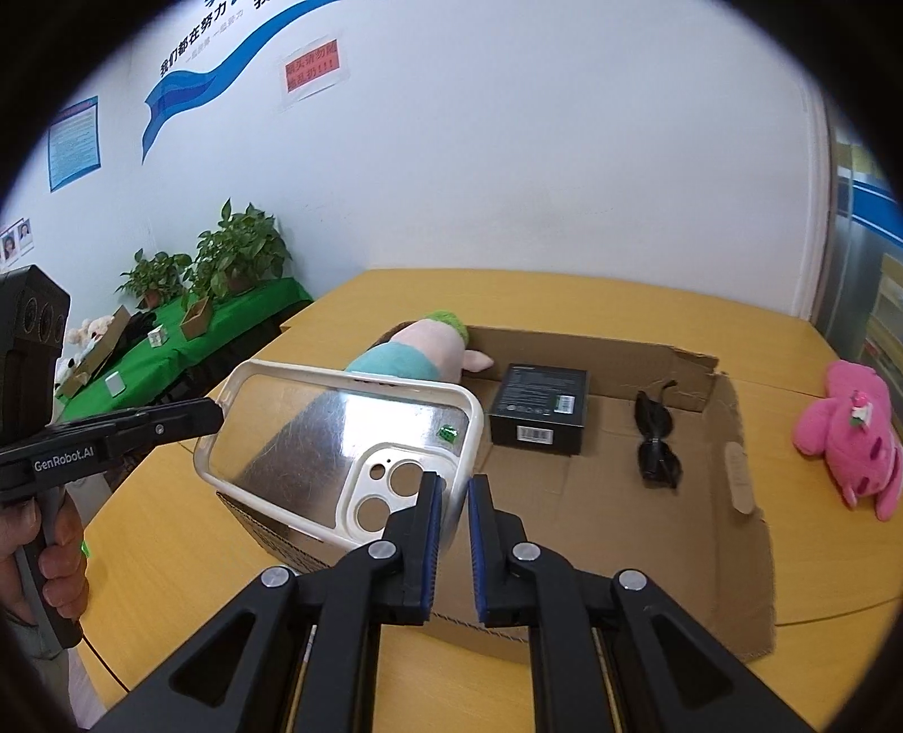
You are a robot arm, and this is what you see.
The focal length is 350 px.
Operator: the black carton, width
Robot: roughly 9.9 cm
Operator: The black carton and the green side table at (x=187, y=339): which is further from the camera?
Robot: the green side table
